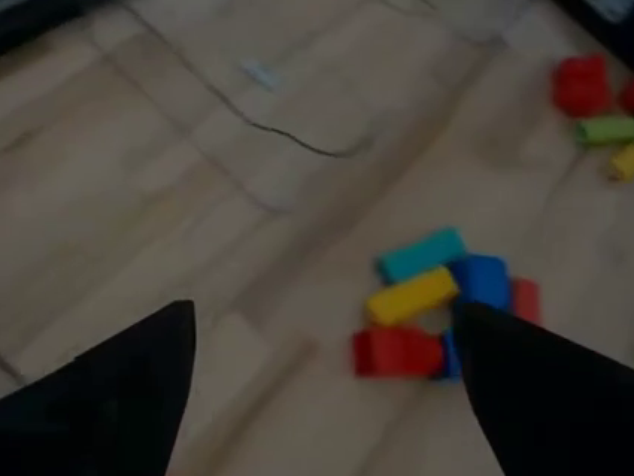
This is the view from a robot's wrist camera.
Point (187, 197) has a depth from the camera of 35.0 cm.
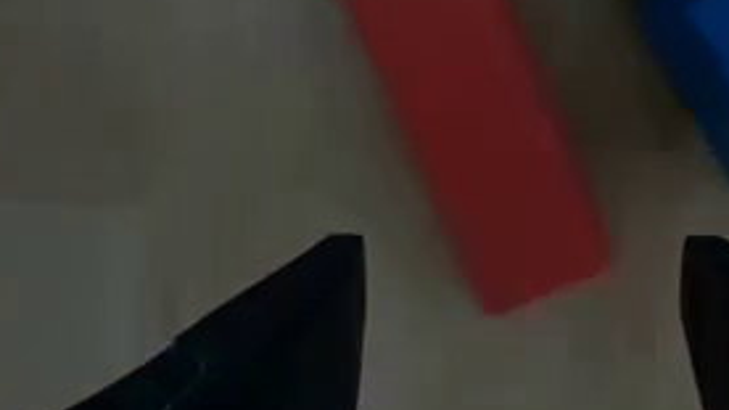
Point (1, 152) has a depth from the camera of 15.4 cm.
